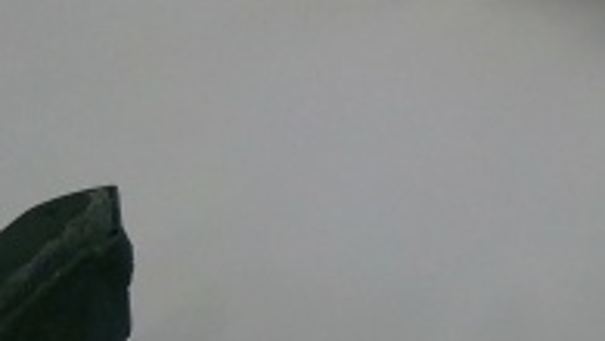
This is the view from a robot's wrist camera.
depth from camera for the spot at pixel (311, 258)
In mm, please.

approx. 222 millimetres

Can you tell how far the spot at pixel (358, 119) is from the camera (mm)?

approx. 279 millimetres

how far away is the spot at pixel (246, 75) from the camera in this shot
In mm, please.

approx. 297 millimetres

Taking depth into account, what's the distance between the spot at pixel (535, 113) and the spot at pixel (358, 119) (mm)?

approx. 80 millimetres

what is distance of the spot at pixel (442, 141) to the camera
In mm, please.

approx. 271 millimetres

